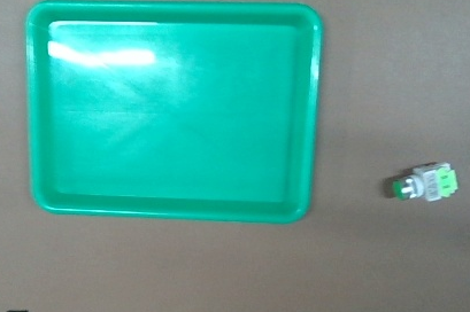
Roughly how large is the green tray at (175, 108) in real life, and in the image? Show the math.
Real span ~ 33.8 cm
Opposite edges: (29, 107), (315, 113)
Span in pixels = sqrt((315 - 29)**2 + (113 - 107)**2) = 286 px
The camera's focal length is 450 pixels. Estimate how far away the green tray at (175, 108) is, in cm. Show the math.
Distance from the camera = focal length * real span / span in pixels = 450 * 33.8 / 286 = 53.2 cm
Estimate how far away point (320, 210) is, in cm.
55.7
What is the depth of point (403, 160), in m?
0.541
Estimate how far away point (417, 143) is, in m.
0.536
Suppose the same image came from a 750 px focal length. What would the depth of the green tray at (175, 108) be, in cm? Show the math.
Distance from the camera = focal length * real span / span in pixels = 750 * 33.8 / 286 = 88.6 cm
